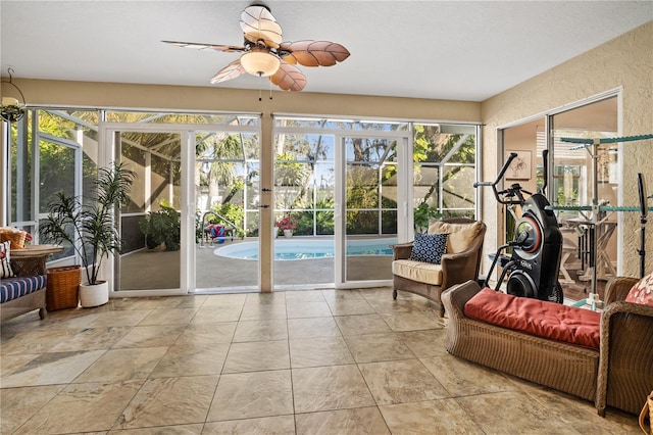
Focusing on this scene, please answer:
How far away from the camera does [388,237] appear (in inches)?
174

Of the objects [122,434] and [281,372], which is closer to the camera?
[122,434]

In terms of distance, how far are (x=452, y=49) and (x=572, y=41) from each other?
1.04 m

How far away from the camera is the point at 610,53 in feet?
9.39

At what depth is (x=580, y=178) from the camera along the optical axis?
3.55 metres

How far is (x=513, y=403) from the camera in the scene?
69.3 inches

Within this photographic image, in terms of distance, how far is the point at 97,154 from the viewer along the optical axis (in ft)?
12.7

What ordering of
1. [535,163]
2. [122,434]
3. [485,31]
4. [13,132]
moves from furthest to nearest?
[535,163] > [13,132] > [485,31] > [122,434]

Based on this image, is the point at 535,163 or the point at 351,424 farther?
the point at 535,163

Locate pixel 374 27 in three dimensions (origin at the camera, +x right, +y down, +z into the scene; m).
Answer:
(0.40, -1.57, 2.62)

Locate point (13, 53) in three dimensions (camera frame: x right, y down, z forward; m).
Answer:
(-3.01, -1.58, 3.06)

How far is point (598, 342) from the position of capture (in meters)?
1.72

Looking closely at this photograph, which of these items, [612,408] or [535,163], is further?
[535,163]

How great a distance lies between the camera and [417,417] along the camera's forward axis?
1.65 metres

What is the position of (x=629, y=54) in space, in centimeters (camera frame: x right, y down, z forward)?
(259, -139, 272)

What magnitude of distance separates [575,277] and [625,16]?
122 inches

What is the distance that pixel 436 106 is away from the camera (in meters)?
4.42

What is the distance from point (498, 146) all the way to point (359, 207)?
81.5 inches

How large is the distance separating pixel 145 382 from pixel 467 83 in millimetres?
4297

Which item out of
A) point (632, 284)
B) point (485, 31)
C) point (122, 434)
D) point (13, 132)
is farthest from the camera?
point (13, 132)

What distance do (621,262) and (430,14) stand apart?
2.72 metres

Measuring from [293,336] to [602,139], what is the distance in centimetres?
302

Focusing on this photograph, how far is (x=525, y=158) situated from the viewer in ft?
17.1
